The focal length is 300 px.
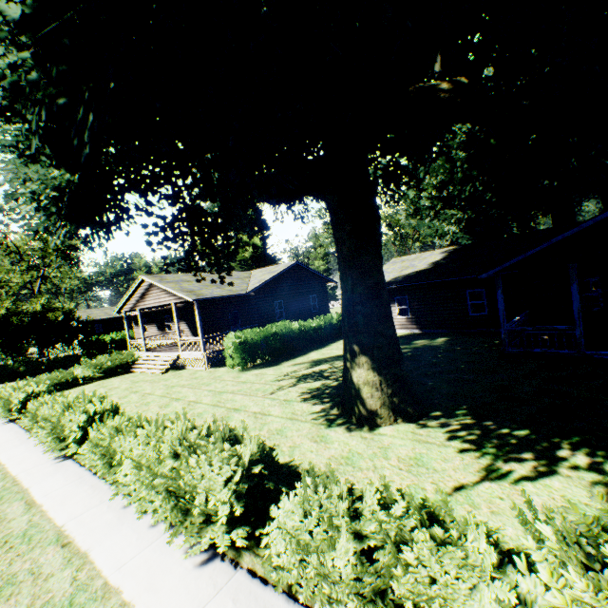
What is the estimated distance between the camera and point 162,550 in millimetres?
5000

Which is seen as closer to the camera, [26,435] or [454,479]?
[454,479]

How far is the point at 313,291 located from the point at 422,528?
1003 inches

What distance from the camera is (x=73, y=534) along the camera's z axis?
18.7ft

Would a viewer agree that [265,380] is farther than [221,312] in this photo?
No

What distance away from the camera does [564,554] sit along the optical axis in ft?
9.61

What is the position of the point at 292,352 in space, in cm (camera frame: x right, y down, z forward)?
(-81, 333, 2072)

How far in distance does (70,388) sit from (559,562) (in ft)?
79.4

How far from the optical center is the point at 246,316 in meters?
23.6

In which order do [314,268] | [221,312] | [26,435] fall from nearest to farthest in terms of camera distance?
[26,435] → [221,312] → [314,268]

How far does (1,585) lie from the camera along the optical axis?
475cm

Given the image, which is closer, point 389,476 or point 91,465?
point 389,476

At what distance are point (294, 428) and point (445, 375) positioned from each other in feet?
21.2

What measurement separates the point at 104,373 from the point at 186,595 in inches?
833

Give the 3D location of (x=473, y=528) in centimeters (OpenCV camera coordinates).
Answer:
(198, 263, 355)

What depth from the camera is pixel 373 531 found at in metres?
3.74

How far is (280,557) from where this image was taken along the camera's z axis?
4340mm

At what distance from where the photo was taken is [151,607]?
4055 millimetres

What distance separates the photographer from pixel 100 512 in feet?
20.4

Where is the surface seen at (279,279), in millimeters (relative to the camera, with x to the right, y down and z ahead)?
(-2015, -2015, 25281)

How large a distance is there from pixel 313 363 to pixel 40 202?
13.2 metres

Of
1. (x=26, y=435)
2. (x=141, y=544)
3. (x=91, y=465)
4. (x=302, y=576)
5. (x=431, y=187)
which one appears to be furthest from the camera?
(x=431, y=187)

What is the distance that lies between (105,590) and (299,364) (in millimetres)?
12983
